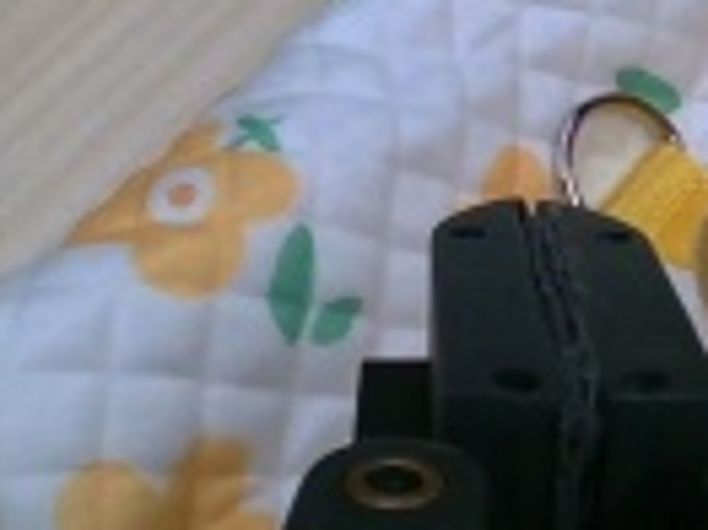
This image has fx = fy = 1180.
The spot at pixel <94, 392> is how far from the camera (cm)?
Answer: ~13.5 cm.
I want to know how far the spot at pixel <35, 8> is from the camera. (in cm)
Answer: ~20.9 cm.
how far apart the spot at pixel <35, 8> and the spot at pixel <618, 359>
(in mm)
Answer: ~158 mm.
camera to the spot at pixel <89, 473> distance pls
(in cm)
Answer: ~13.3 cm.
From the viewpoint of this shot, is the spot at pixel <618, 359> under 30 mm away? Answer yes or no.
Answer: No.
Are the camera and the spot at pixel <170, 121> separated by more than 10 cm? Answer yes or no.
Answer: Yes.
